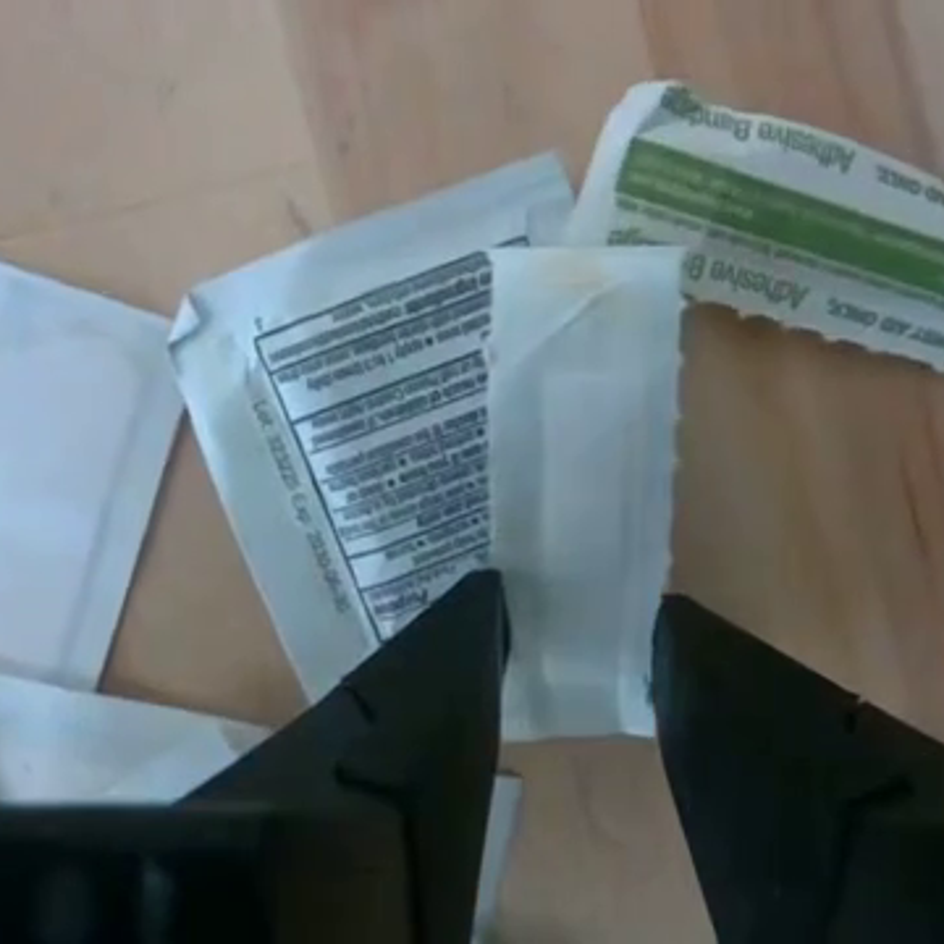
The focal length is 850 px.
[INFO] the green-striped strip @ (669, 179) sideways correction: 0.4 inches right.
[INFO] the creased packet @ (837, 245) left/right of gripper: Right.
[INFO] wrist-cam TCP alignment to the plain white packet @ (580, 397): 0.0 inches right, 1.3 inches up.
